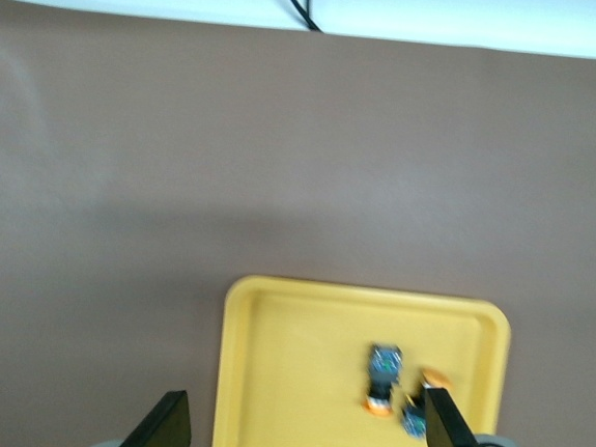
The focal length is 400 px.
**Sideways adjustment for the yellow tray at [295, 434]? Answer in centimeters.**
From here, 3.4 centimeters left.

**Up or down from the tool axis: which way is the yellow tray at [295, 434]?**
It's down.

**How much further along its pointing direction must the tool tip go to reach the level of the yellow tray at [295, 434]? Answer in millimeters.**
Around 317 millimeters to go.

